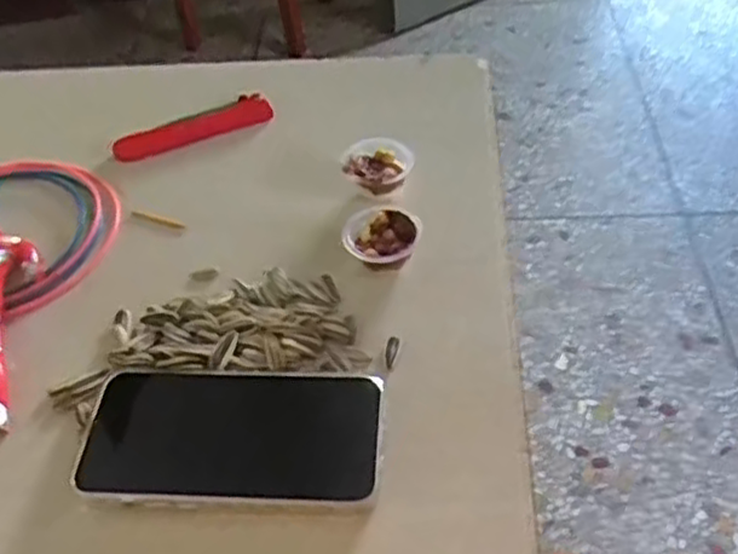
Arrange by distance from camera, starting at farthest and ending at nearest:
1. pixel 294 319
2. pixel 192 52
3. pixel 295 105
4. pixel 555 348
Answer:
1. pixel 192 52
2. pixel 555 348
3. pixel 295 105
4. pixel 294 319

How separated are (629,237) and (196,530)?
3.903ft

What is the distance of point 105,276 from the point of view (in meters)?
0.461

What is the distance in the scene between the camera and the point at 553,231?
1392mm

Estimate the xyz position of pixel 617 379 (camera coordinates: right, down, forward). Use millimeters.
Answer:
(381, 157, 1182)

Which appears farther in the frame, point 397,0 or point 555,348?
point 397,0

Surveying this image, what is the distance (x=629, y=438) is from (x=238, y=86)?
2.683ft

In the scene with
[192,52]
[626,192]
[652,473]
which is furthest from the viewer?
[192,52]

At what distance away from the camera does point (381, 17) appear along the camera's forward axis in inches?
62.99

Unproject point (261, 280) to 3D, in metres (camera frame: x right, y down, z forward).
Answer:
(-0.063, 0.002, 0.451)

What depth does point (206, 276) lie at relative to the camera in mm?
463

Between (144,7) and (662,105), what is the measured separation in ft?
3.859

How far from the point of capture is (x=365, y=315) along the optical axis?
43.1 cm

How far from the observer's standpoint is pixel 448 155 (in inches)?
20.83

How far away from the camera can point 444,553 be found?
13.56 inches

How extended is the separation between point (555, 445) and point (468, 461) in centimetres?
78.1

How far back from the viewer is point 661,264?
1.356 metres

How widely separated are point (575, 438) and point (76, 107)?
2.726 feet

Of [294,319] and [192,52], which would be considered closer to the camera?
[294,319]

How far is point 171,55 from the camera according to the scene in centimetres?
167.8

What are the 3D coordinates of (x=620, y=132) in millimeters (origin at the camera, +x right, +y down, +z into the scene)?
(518, -298, 1591)

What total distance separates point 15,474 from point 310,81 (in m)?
0.342

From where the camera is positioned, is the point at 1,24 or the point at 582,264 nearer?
the point at 582,264
